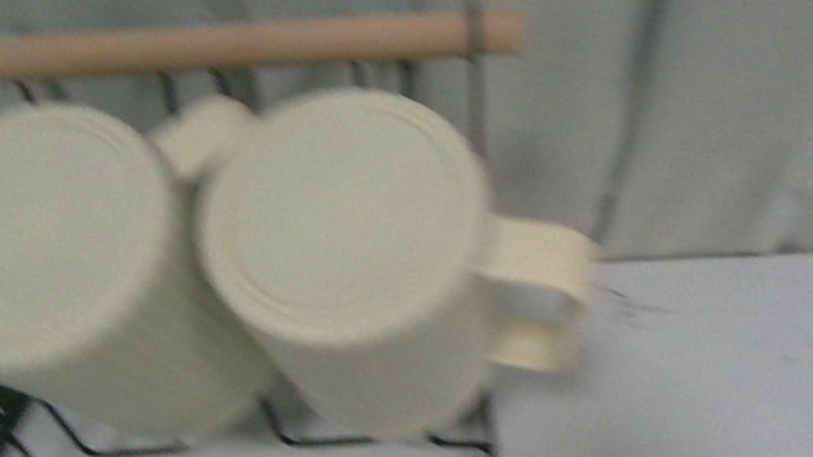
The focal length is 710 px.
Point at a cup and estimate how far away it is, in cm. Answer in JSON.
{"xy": [351, 241], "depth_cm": 18.7}
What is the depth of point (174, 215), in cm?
19.1
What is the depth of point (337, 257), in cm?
18.6
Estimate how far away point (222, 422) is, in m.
0.235
